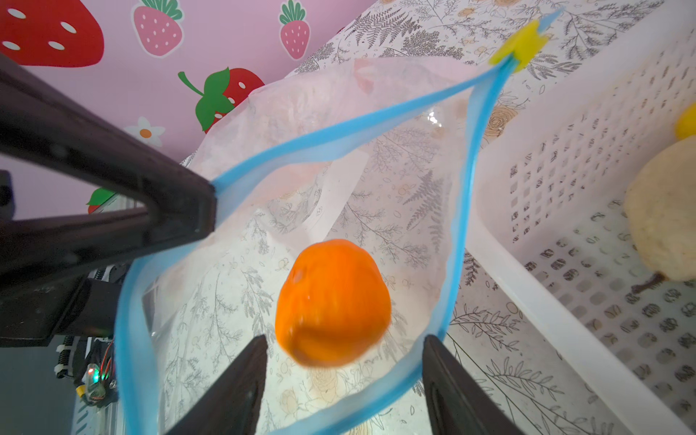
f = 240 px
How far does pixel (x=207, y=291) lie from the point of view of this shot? About 31.6 cm.
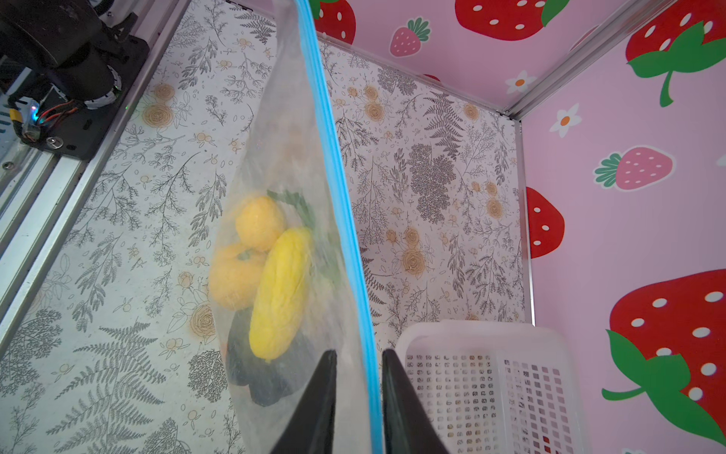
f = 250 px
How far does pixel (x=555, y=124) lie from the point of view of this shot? About 55.2 cm.
